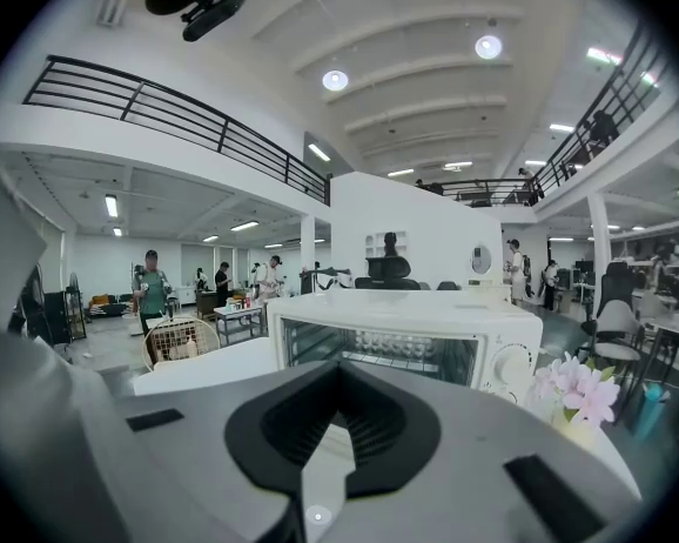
[request] How far does the camera sit from the surface at (x=383, y=129)?
[reply] Depth: 5.35 meters.
[request] Estimate how far from the lens the surface at (x=244, y=256) is.
[reply] Its depth is about 7.81 meters.
[request] Could you check if the surface at (x=249, y=175) is closer to the camera than 4 meters?
[reply] Yes
[request] Could you estimate how far the surface at (x=403, y=167) is from the camera?
[reply] The camera is 7.18 meters from the surface at (x=403, y=167).
[request] how far apart the surface at (x=389, y=317) and the surface at (x=249, y=175)
[reply] The distance is about 3.28 meters.
[request] between the surface at (x=389, y=317) and the surface at (x=199, y=209) which is further from camera
[reply] It would be the surface at (x=199, y=209).
